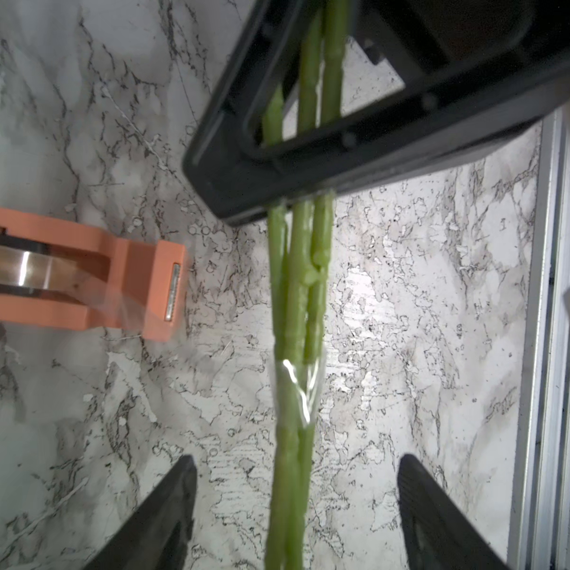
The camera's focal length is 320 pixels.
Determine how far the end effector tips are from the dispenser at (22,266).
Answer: 12.4 centimeters, roughly.
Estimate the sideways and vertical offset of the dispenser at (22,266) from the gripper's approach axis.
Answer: Go 10.5 centimeters left and 4.0 centimeters up.
